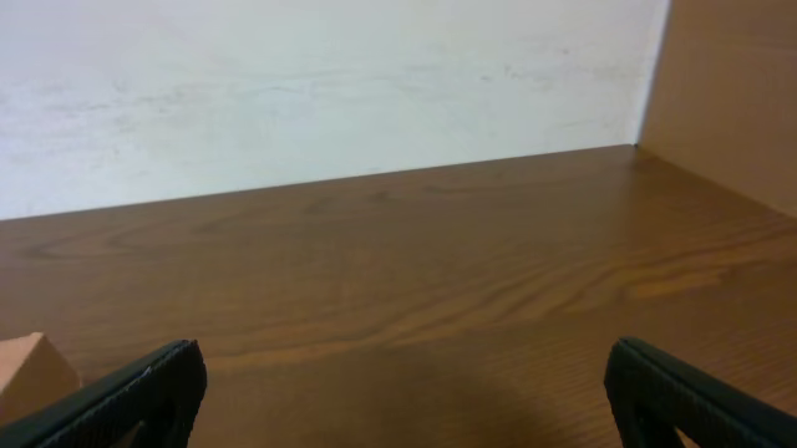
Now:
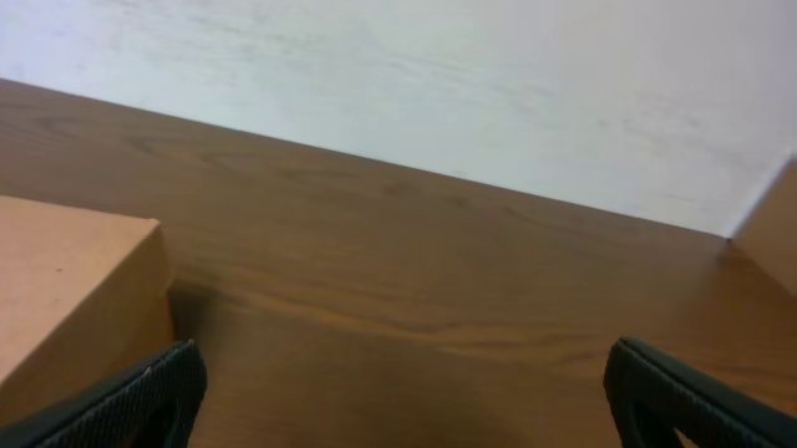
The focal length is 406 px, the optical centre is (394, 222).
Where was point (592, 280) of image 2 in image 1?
[521, 227]
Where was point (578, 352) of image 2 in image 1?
[521, 299]
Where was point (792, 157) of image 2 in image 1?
[658, 56]
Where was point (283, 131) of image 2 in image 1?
[188, 188]
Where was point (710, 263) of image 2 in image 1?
[624, 172]
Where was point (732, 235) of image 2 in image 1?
[637, 140]
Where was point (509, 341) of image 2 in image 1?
[455, 313]
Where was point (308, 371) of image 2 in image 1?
[264, 417]
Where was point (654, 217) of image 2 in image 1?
[566, 147]
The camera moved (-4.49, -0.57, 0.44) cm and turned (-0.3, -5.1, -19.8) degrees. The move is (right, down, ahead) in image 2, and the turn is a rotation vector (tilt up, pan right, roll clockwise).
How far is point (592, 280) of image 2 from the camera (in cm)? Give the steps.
In image 1: (521, 227)
Lens distortion: small
With the camera's turn undone = (521, 227) rotated by (0.3, 5.1, 19.8) degrees = (552, 275)
Shift in x = 552 - 592 = -40 px
Pixels from centre = 552 - 394 = 158 px
Depth = (focal length * move right - pixels from centre * move ahead) / shift = (406 * (-4.49) - 158 * 0.44) / (-40) = (-1822.94 - 69.52) / (-40) = -1892.46 / (-40) = 47.3 cm
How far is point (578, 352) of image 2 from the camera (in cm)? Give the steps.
In image 1: (521, 299)
Lens distortion: small
With the camera's turn undone = (521, 299) rotated by (0.3, 5.1, 19.8) degrees = (526, 345)
Shift in x = 526 - 578 = -52 px
Pixels from centre = 526 - 394 = 132 px
Depth = (focal length * move right - pixels from centre * move ahead) / shift = (406 * (-4.49) - 132 * 0.44) / (-52) = (-1822.94 - 58.08) / (-52) = -1881.02 / (-52) = 36.2 cm
